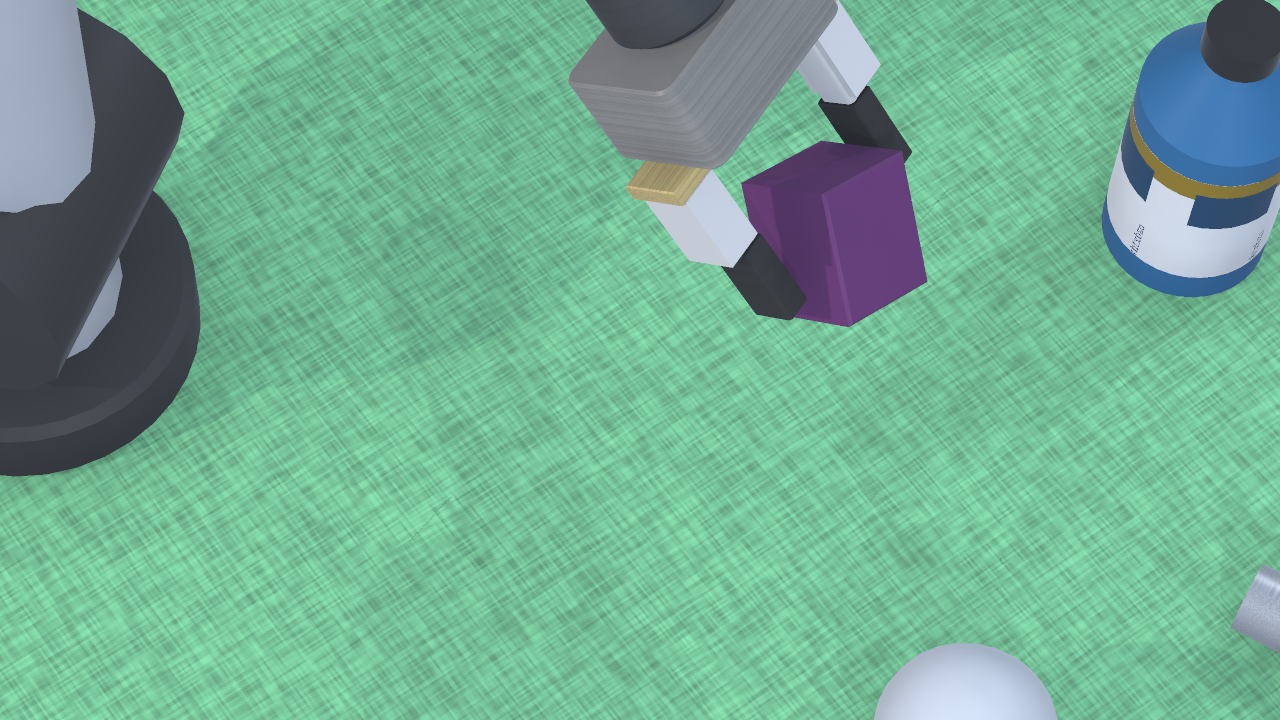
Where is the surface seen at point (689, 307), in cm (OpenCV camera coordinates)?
(1.9, -2.1, 134.8)

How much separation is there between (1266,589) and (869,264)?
0.934 feet

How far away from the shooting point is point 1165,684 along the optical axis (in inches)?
50.18

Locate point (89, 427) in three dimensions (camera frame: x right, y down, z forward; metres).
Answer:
(-0.205, 0.025, 1.280)

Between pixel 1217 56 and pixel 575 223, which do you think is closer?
pixel 1217 56

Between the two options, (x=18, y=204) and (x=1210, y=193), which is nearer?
(x=18, y=204)

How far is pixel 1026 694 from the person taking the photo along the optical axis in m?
1.204

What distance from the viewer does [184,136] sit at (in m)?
1.380

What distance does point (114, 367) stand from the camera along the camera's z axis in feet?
4.221

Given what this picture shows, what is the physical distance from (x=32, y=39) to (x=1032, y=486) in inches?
16.85

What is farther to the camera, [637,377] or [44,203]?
[637,377]

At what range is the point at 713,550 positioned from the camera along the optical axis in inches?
51.02

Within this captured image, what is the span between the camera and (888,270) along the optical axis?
1066 mm

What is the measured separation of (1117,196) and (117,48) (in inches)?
15.48

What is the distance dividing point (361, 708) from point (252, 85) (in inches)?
11.02

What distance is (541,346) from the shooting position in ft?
4.388

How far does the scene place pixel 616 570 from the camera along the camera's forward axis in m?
1.290

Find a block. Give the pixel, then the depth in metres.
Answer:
(840,228), 1.049 metres
